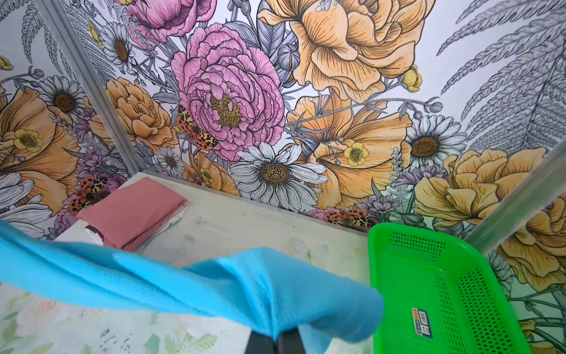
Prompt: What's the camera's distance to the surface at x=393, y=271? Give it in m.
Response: 0.571 metres

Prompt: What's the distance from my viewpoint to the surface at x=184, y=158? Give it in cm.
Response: 78.2 centimetres

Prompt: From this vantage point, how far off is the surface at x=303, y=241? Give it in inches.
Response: 25.0 inches

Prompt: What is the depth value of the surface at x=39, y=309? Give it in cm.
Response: 47.6 centimetres

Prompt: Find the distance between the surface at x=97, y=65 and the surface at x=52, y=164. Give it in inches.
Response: 12.7 inches

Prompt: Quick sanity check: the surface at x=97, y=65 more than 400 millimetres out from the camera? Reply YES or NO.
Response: YES

